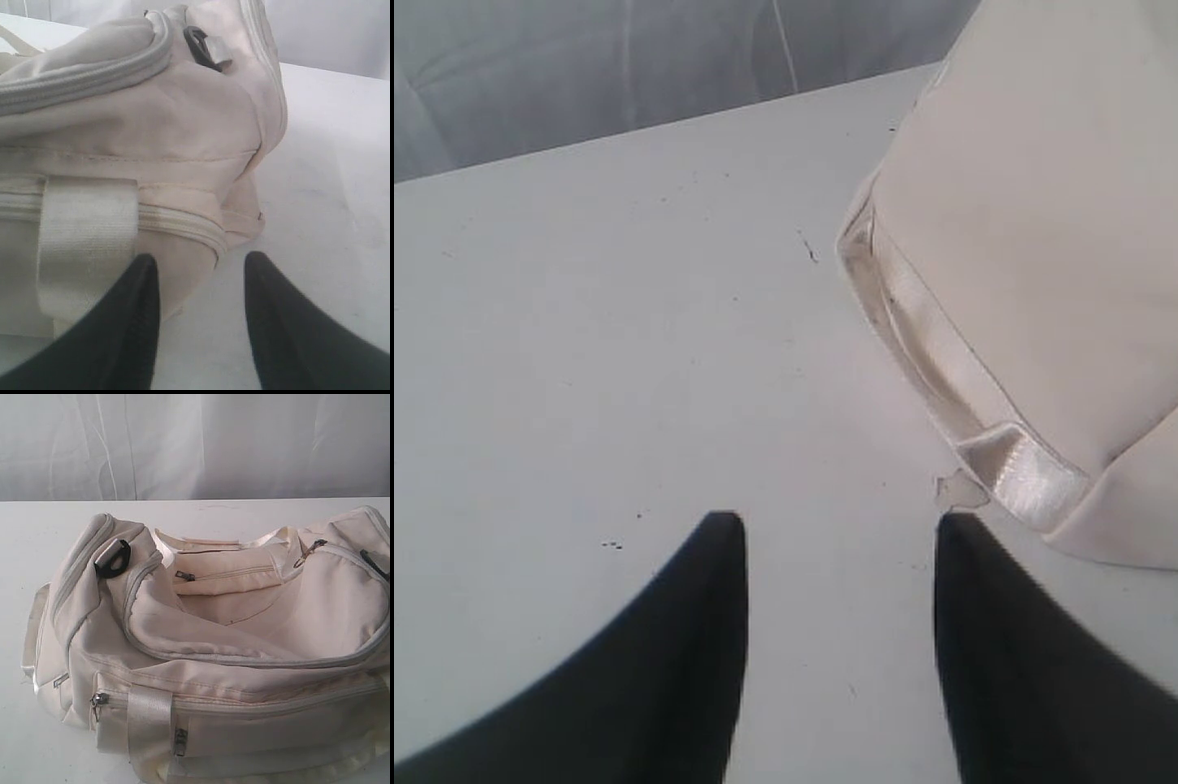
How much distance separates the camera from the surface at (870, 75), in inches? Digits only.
29.1
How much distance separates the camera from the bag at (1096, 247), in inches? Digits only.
11.0
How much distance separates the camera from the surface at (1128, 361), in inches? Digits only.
10.5
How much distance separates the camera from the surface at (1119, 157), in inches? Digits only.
10.6
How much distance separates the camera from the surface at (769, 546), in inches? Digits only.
12.2
